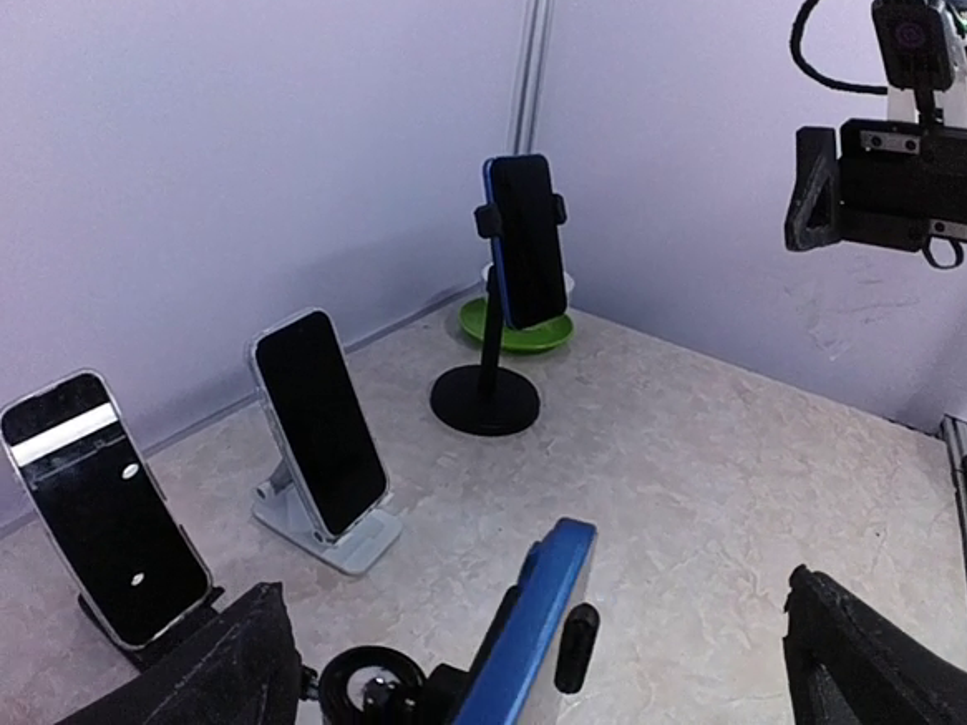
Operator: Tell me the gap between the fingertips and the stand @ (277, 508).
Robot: The stand @ (277, 508) is 39 centimeters away.
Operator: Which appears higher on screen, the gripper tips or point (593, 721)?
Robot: In the image, the gripper tips appear higher than point (593, 721).
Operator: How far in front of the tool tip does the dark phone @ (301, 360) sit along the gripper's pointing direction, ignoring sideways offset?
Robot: Looks like 25 centimeters.
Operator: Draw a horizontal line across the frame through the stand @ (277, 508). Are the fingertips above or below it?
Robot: The fingertips appear below the stand @ (277, 508) in the frame.
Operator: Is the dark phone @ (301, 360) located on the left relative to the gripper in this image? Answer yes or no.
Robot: Yes.
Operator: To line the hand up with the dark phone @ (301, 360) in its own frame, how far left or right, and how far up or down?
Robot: Move the gripper 15 centimeters to the left and 9 centimeters down.
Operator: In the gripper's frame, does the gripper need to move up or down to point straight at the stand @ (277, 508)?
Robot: To aim directly at the stand @ (277, 508), the end effector must shift, in its own frame, down.
